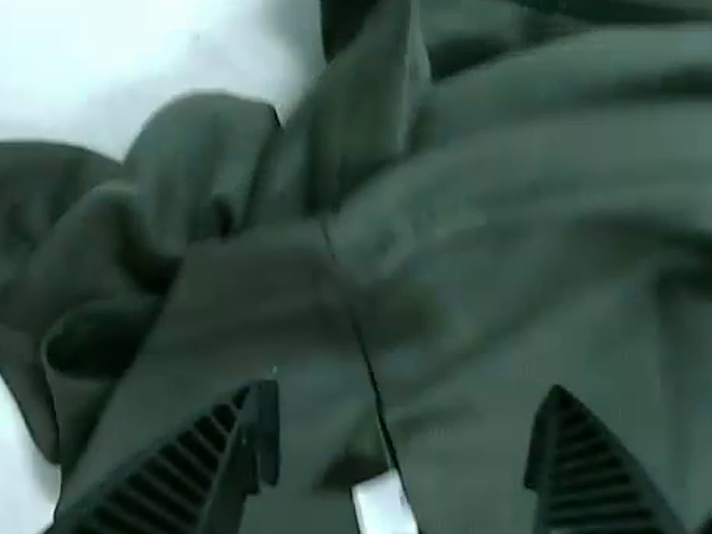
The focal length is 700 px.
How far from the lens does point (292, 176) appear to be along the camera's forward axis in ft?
0.561

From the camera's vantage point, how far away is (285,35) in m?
0.176

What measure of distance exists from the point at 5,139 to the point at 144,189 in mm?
42

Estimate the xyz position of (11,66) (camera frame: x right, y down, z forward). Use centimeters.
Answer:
(-8.6, -5.0, 17.4)

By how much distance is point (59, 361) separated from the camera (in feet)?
0.591

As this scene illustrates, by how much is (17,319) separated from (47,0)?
0.080 metres

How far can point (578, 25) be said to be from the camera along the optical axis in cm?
17.1

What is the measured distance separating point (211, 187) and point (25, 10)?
0.205ft

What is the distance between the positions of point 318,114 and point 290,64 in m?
0.019

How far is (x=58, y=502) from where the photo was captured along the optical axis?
0.627ft

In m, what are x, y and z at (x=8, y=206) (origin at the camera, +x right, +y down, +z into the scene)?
(-0.087, -0.015, 0.173)

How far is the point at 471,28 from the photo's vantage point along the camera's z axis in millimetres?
172

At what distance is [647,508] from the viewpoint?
0.093 m

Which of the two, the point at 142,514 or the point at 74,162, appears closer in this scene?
the point at 142,514

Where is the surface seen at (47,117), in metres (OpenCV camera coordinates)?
(-0.078, -0.038, 0.177)

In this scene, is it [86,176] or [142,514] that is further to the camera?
[86,176]

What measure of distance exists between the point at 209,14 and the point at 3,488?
146 mm

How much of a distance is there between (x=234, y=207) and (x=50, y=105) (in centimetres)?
5.4

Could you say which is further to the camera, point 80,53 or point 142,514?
point 80,53

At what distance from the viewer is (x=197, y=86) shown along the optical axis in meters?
0.178

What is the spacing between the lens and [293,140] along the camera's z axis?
171 millimetres
